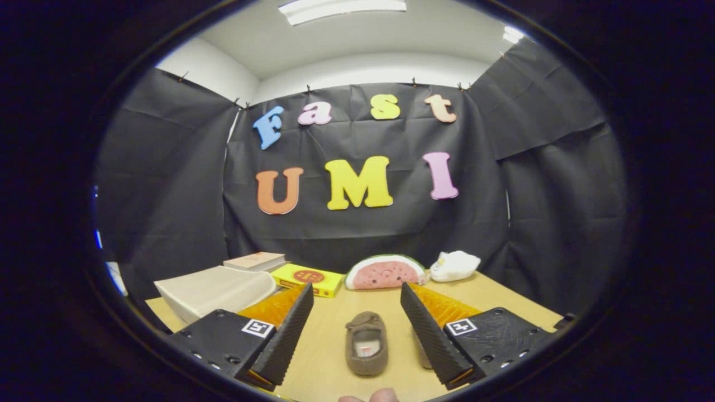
Question: is the camera less than 100 cm away from the watermelon-slice plush near [385, 272]
[A] Yes
[B] No
Answer: A

Question: the white plush toy near [453, 264] further than 40 cm from cam
[A] No
[B] Yes
Answer: B

Question: How far back from the tan book near [256, 260] is the spot at [268, 235] along the optical axis?
[A] 47.5 cm
[B] 31.5 cm
Answer: B

Question: What's the distance to the spot at [351, 116] from the camera position?
[A] 55.5 cm
[B] 335.5 cm
[C] 184.2 cm
[D] 101.1 cm
Answer: D

Question: From the camera's point of view, which is nearer: the yellow flat box near [307, 278] or the spot at [395, 170]?
[A] the yellow flat box near [307, 278]
[B] the spot at [395, 170]
Answer: A

Question: how far is it the spot at [337, 262] to the white plush toy near [453, 264]
[A] 6.0 cm
[B] 12.9 cm
[C] 27.9 cm
[D] 60.4 cm
Answer: D

Question: Is the spot at [496, 166] in excess of 60 cm from the lens?
[A] No
[B] Yes
Answer: B

Question: what is distance of the spot at [360, 166] to the camera
[A] 63.1 cm
[B] 98.0 cm
Answer: B

